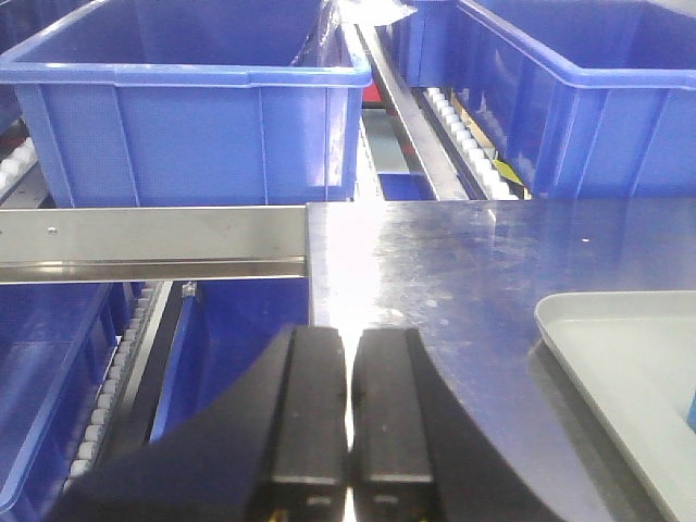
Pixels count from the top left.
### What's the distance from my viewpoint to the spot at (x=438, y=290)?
The depth is 0.422 m.

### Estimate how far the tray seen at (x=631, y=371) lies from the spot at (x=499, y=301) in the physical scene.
Best guess: 0.103 m.

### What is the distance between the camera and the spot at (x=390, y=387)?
Roughly 0.095 m from the viewpoint.

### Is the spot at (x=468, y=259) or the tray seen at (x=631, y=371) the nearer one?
It looks like the tray seen at (x=631, y=371) is nearer.

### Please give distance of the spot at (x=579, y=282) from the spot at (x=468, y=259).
About 0.091 m.

